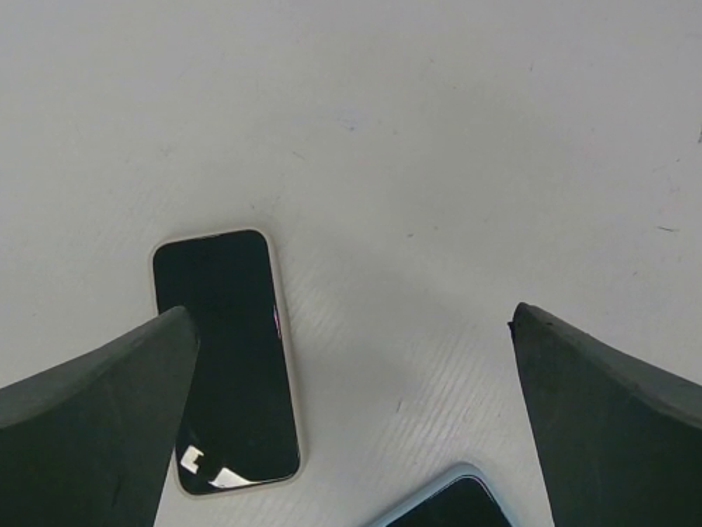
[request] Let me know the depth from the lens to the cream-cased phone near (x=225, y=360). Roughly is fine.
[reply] around 0.32 meters
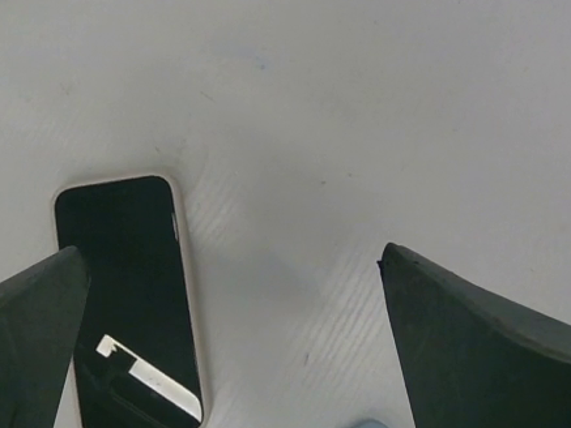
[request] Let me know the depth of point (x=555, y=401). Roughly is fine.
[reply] around 0.07 meters
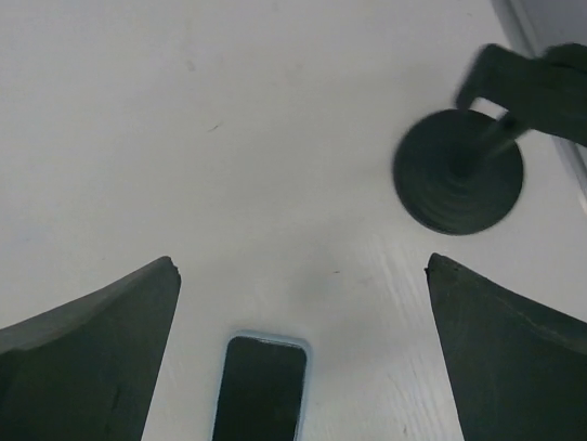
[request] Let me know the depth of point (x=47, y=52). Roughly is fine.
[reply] around 0.43 meters
